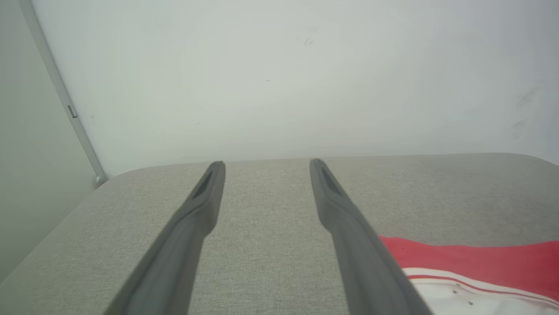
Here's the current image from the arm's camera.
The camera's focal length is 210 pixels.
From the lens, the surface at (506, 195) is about 368 mm away.
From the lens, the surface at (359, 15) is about 535 mm away.
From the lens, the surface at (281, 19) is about 533 mm away.
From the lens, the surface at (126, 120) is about 634 mm away.
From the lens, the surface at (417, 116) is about 661 mm away.
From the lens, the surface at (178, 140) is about 672 mm away.
